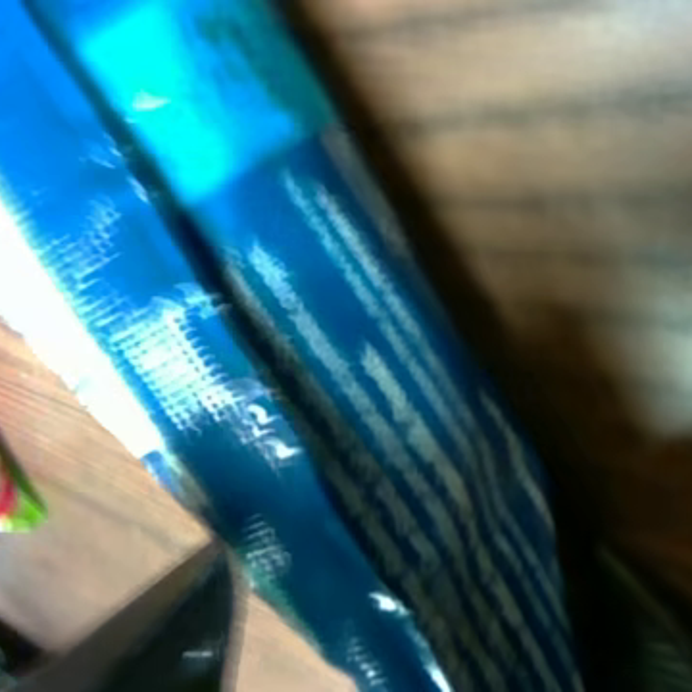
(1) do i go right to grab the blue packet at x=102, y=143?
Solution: No.
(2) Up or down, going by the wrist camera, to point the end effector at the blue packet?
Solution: Up.
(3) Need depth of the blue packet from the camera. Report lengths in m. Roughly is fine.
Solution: 0.06 m.
